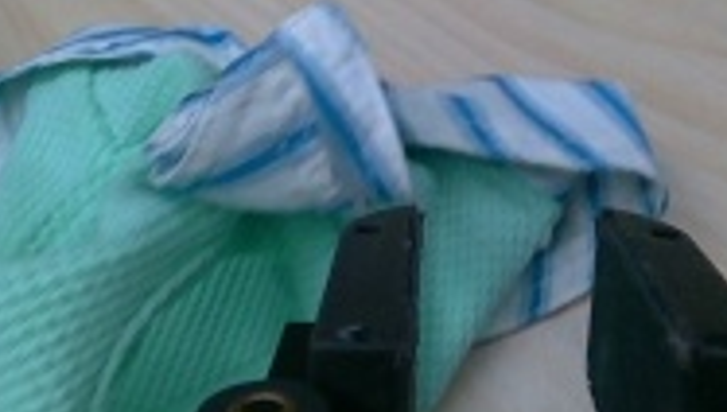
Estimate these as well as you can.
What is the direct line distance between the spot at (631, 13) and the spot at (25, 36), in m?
approx. 0.155 m
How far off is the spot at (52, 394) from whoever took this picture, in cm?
approx. 12.7 cm
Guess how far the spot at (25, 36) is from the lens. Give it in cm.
approx. 22.4 cm
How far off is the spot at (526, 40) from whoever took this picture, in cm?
approx. 20.6 cm
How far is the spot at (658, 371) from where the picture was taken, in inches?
approx. 3.0 in
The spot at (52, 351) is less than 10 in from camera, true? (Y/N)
Y
